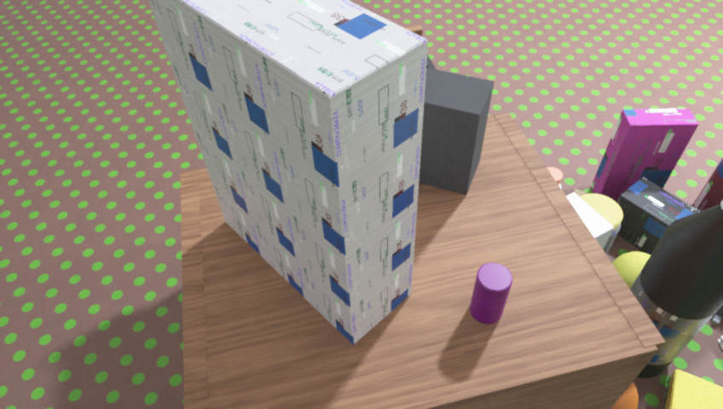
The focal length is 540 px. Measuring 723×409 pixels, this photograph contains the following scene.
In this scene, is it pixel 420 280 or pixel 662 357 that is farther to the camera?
pixel 662 357

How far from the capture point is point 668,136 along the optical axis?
2.694 feet

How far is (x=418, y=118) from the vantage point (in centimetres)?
27.4

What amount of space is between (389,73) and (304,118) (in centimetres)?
4.3

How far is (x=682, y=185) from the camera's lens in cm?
95.3

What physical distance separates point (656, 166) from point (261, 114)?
79.5cm

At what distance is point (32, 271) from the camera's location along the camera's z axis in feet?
2.868

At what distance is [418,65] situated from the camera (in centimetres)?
24.8

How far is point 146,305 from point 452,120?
2.016ft

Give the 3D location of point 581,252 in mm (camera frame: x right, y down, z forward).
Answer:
(173, 38, 422)

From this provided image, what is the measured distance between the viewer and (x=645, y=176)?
88.6 centimetres

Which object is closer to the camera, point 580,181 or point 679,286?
point 679,286

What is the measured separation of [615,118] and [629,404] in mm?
635

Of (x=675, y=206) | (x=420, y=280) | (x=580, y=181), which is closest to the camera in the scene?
(x=420, y=280)

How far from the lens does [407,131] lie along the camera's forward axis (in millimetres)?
273

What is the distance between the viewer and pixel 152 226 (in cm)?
93.1

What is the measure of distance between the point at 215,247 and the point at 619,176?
0.712m

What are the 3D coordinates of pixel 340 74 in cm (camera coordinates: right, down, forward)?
(-0.9, -5.5, 22.6)

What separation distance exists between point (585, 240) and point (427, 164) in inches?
5.55

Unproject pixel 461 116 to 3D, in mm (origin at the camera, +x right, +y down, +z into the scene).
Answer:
(76, -67, 407)

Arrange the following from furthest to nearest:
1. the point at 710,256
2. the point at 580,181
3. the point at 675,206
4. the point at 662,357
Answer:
1. the point at 580,181
2. the point at 675,206
3. the point at 662,357
4. the point at 710,256

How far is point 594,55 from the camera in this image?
1.230 meters
